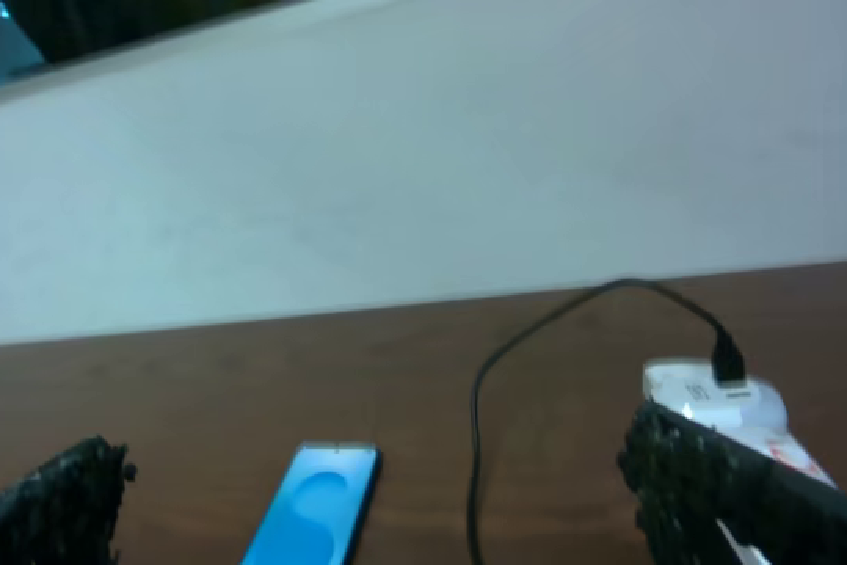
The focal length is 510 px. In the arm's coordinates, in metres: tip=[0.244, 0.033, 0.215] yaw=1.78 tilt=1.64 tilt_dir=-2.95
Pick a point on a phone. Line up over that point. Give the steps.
Phone: at (309, 531)
Where the gripper would land: below the picture
Gap right in the picture ≈ -0.069 m
Gap up in the picture ≈ 0.186 m
Picture right, in the arm's axes = (cos(yaw), sin(yaw)) = (cos(1.78), sin(1.78)) = (-0.208, 0.978)
Picture up, in the arm's axes = (-sin(yaw), cos(yaw)) = (-0.978, -0.208)
Move = gap right × picture right + gap up × picture up = -0.069 × (-0.208, 0.978) + 0.186 × (-0.978, -0.208) = (-0.168, -0.106) m
New position = tip + move = (0.244, 0.033) + (-0.168, -0.106) = (0.076, -0.073) m
Distance to move = √((-0.168)² + (-0.106)²) = 0.199 m
Already lined up (within 0.02 m)? 0.199 ≥ 0.02, so no
